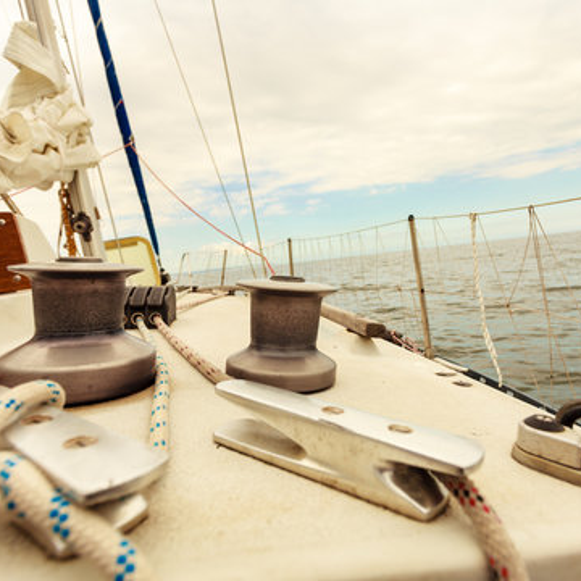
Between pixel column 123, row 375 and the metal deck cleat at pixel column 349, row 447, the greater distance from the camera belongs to pixel column 123, row 375.
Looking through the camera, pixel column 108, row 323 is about 477 millimeters away.
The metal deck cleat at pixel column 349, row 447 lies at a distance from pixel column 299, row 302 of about 216 millimeters.
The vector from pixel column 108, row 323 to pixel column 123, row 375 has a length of 60 millimeters.
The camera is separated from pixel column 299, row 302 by 501 millimeters.
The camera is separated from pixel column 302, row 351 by 513 millimeters.
